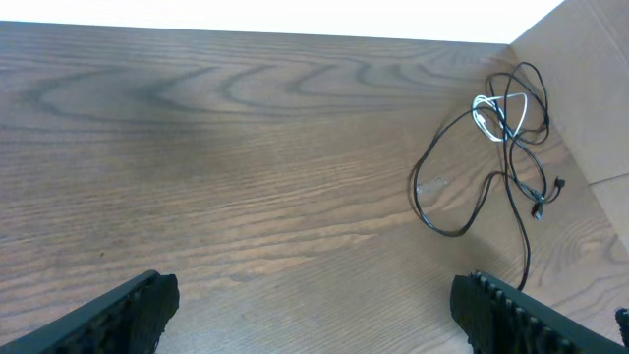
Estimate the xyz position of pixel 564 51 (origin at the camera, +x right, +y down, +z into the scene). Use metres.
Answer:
(0.593, -0.301, 0.756)

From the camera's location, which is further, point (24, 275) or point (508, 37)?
point (508, 37)

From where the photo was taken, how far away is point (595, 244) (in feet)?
2.223

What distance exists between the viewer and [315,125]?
0.477 metres

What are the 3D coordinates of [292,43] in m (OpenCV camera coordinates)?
(-0.040, -0.216, 0.516)

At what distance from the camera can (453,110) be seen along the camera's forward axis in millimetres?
636

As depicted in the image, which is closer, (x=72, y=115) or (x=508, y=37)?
(x=72, y=115)

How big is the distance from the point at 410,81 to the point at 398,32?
10.6 cm

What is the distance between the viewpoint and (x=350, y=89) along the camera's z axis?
0.534 meters

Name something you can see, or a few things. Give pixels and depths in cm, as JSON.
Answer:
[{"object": "cardboard wall", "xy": [580, 88], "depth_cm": 74.3}]

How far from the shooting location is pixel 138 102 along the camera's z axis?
37.7cm

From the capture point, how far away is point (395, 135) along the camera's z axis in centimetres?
54.0

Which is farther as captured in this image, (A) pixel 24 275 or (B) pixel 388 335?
(B) pixel 388 335

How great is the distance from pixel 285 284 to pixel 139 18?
0.379 meters

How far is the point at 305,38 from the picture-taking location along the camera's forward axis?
1.746 feet

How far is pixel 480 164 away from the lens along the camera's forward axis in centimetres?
60.9

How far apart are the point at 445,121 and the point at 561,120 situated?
40.2cm

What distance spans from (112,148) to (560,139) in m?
0.938
